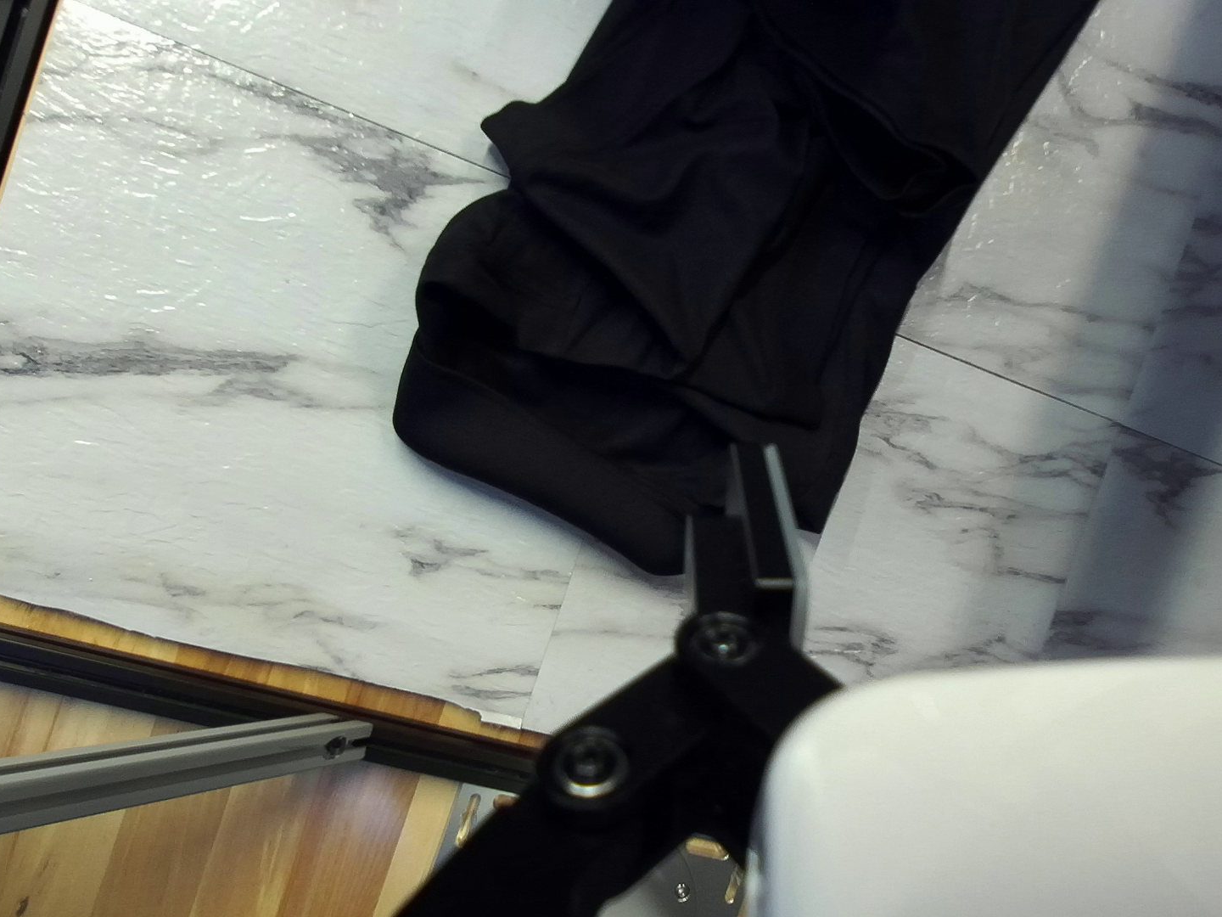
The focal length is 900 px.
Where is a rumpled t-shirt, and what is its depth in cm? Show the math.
Location: (670, 272)
Edges: (516, 102), (906, 306)
Size in pixels = sqrt((906 - 516)^2 + (306 - 102)^2) = 440 px
Physical size ≈ 23.4 cm
Depth = focal length * physical size / size in pixels = 900 * 23.4 / 440 = 47.9 cm
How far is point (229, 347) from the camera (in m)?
0.43
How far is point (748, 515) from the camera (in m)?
0.12
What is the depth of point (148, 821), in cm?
45.1
